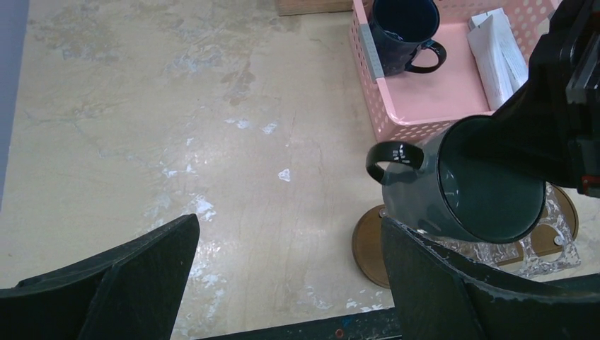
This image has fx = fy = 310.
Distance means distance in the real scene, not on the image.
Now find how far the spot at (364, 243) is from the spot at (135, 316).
29.9 cm
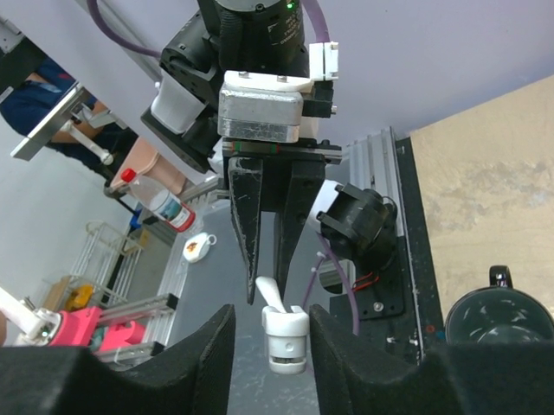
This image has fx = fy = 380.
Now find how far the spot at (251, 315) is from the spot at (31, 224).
226.6 cm
